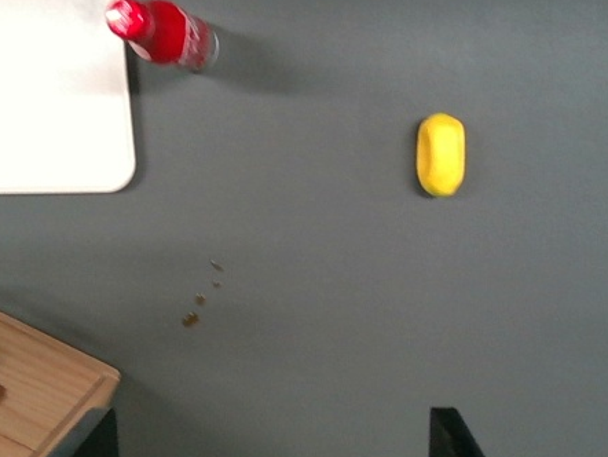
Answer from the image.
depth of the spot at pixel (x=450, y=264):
0.586 meters
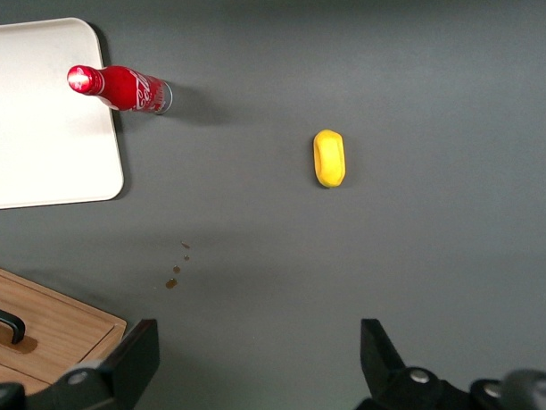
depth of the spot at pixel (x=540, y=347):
0.571 meters
